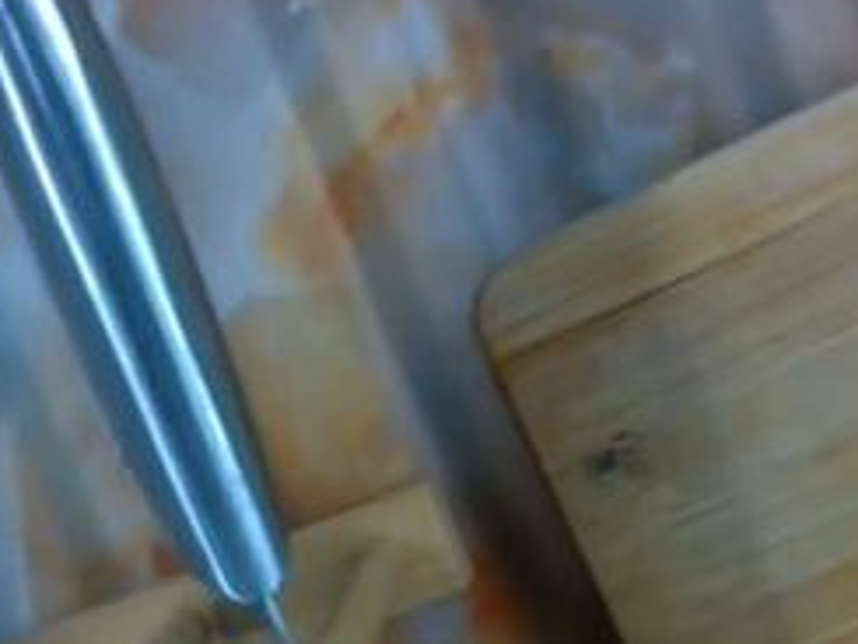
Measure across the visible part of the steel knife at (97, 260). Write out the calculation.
Physical size ≈ 2.1 cm
Edge pixels: (51, 280), (183, 225)
Size in pixels = sqrt((183 - 51)^2 + (280 - 225)^2) = 143 px
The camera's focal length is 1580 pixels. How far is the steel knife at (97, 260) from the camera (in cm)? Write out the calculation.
Depth = focal length * physical size / size in pixels = 1580 * 2.1 / 143 = 23.2 cm
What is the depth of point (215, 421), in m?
0.23
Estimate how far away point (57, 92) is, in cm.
22.3
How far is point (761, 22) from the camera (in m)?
0.30
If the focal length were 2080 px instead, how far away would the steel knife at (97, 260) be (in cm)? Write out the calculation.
Depth = focal length * physical size / size in pixels = 2080 * 2.1 / 143 = 30.5 cm
